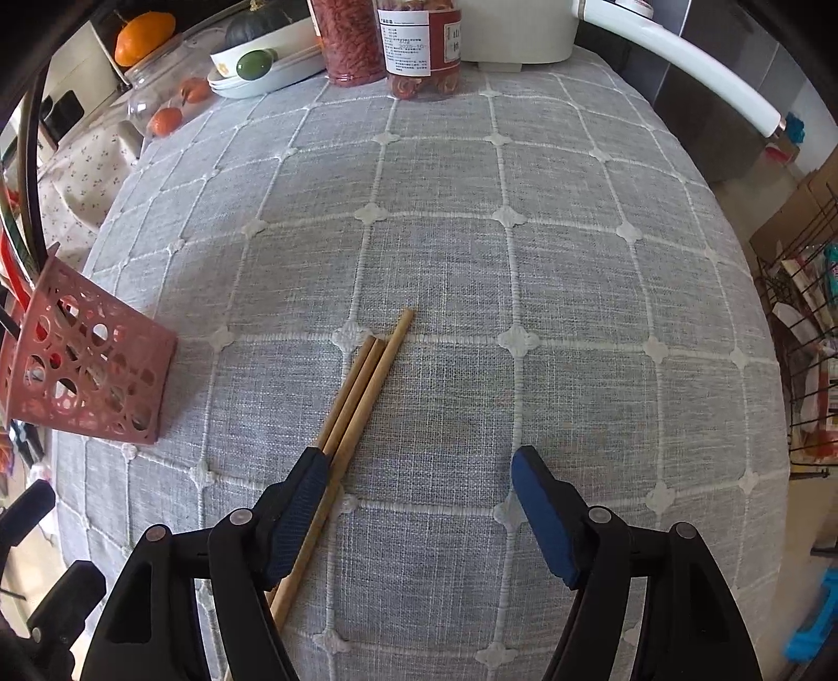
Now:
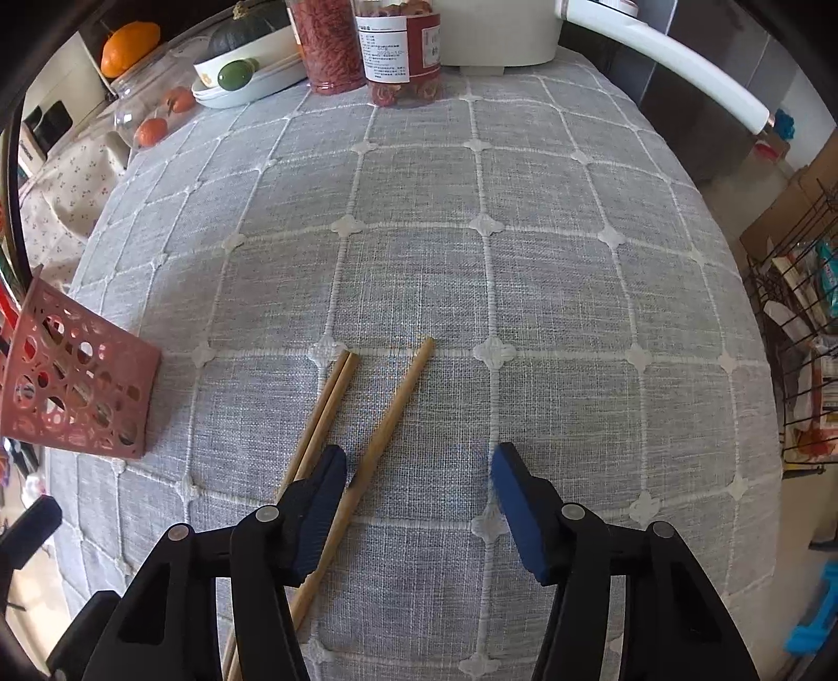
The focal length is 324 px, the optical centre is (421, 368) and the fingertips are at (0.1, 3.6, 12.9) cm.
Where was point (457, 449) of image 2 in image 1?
[481, 435]
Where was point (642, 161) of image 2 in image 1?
[658, 160]
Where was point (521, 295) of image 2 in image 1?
[544, 286]
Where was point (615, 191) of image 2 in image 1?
[631, 189]
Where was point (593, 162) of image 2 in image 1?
[610, 159]
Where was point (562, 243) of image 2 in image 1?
[582, 237]
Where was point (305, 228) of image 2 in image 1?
[327, 215]
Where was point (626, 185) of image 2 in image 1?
[642, 182]
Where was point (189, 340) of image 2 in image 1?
[207, 325]
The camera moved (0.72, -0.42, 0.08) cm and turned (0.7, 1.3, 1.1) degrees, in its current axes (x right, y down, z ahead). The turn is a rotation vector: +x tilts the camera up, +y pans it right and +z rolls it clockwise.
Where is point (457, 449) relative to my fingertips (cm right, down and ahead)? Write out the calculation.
In image 1: (481, 435)
Lens distortion: small
With the camera's turn undone = (481, 435) rotated by (-0.7, -1.3, -1.1) degrees = (475, 438)
Shift in x = 475 - 457 = 18 px
Pixels from centre = 475 - 421 = 54 px
Depth = (focal length × move right - pixels from centre × move ahead) / shift = (324 × 0.72 - 54 × 0.08) / 18 = (233.28 - 4.32) / 18 = 228.96 / 18 = 12.7 cm
Right of the camera ≈ 1.5 cm
Down from the camera ≈ 3.3 cm
Offset = (right, down, depth) - fingertips = (1.5, 3.3, 12.7) - (0.1, 3.6, 12.9) = (1.4, -0.3, -0.2) cm
If I closed now, would that point be between the fingertips? yes
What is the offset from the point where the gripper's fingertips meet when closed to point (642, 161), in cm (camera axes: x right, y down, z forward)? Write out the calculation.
In image 1: (658, 160)
Lens distortion: too large to triangulate
Estimated depth ≈ 16.0 cm
Right of the camera ≈ 16.5 cm
Down from the camera ≈ -15.4 cm
Offset = (right, down, depth) - fingertips = (16.5, -15.4, 16.0) - (0.1, 3.6, 12.9) = (16.4, -19.0, 3.1) cm
If I closed now, would that point be between the fingertips? no
